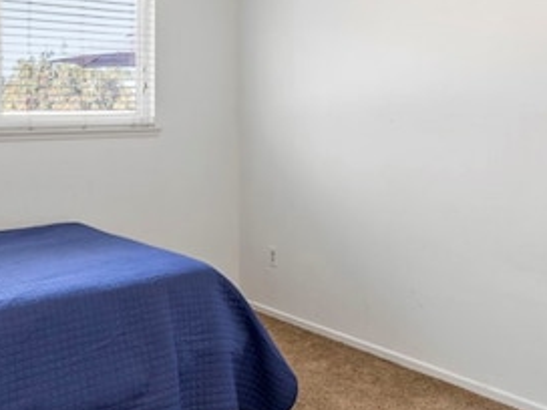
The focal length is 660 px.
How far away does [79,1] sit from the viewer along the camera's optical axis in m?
3.45

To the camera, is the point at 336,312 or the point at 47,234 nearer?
the point at 47,234

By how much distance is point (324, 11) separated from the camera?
11.6 ft

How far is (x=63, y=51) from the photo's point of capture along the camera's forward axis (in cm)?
341

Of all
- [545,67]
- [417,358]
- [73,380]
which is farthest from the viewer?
[417,358]

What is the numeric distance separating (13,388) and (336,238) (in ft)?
6.80

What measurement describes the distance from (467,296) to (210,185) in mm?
1670

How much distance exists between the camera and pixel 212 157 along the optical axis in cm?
406

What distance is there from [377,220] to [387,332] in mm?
549

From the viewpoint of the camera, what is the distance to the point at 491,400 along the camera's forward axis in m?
2.98

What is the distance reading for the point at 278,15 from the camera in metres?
3.81

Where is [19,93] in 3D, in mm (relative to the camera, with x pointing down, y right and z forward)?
(-580, -1323, 3270)

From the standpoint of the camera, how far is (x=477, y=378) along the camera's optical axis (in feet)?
10.0

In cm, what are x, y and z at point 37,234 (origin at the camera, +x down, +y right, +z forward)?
(14, -113, 305)

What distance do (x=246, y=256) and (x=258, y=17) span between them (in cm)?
148

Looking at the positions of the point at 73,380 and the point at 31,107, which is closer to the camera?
the point at 73,380

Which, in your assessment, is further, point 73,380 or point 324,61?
point 324,61

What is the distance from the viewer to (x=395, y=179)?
10.8 feet

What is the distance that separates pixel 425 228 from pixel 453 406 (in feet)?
2.53

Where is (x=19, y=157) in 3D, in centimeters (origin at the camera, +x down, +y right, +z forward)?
(-24, -131, 327)

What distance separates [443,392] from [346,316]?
69 centimetres

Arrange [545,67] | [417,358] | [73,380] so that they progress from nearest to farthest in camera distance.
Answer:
[73,380] < [545,67] < [417,358]

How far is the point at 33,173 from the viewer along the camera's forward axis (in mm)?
3322
